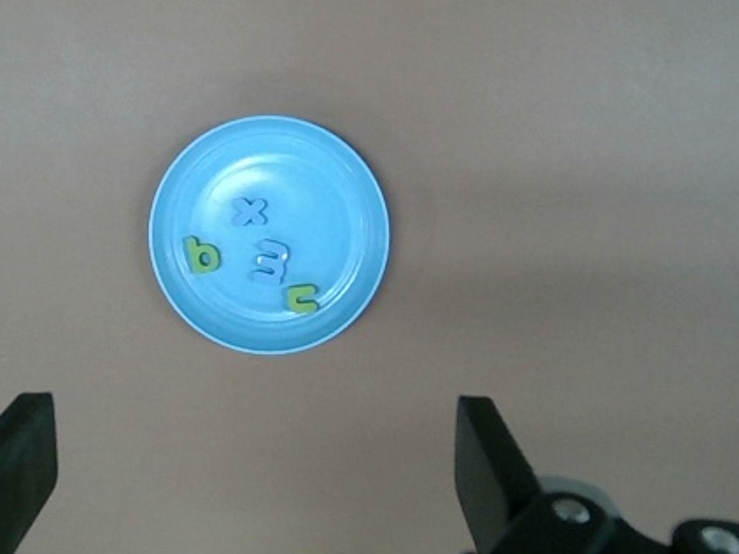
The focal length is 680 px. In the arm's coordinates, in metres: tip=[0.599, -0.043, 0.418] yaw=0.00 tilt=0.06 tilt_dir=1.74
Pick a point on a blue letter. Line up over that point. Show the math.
Blue letter: pixel (270, 263)
Going straight down, the gripper lands at: (292, 237)
Offset right in the image: about -0.019 m
Offset up in the image: about -0.022 m
Image right, in the arm's axes = (cos(yaw), sin(yaw)) = (cos(0.00), sin(0.00)) = (1.000, 0.000)
Image up, in the arm's axes = (-sin(yaw), cos(yaw)) = (0.000, 1.000)
Move = offset right * image right + offset up * image up = -0.019 * (1.000, 0.000) + (-0.022) * (0.000, 1.000) = (-0.019, -0.022) m
Goal = tip + move = (0.599, -0.043) + (-0.019, -0.022) = (0.580, -0.065) m
Distance to move = sqrt((-0.019)^2 + (-0.022)^2) = 0.029 m
Lined up before the move (within 0.02 m)? 0.029 >= 0.02, so no
